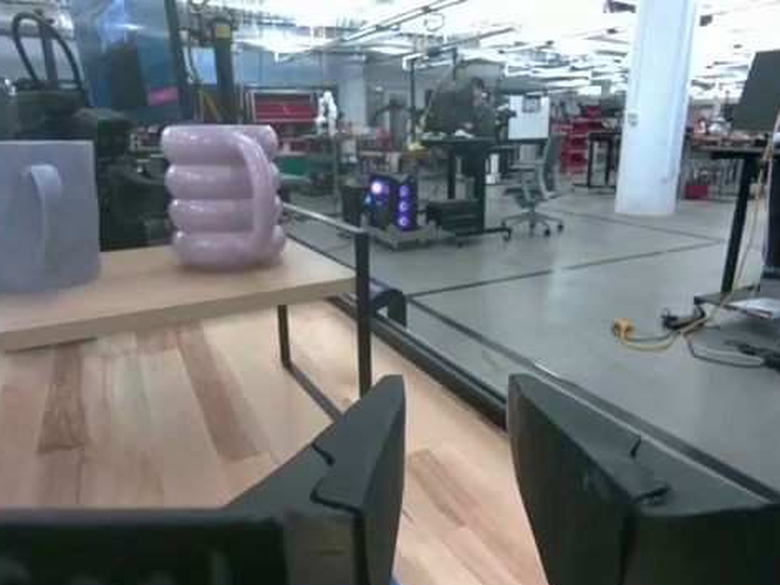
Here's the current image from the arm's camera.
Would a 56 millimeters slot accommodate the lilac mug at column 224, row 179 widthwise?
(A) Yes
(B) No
B
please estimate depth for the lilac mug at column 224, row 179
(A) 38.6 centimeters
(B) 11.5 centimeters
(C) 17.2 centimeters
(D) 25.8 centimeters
A
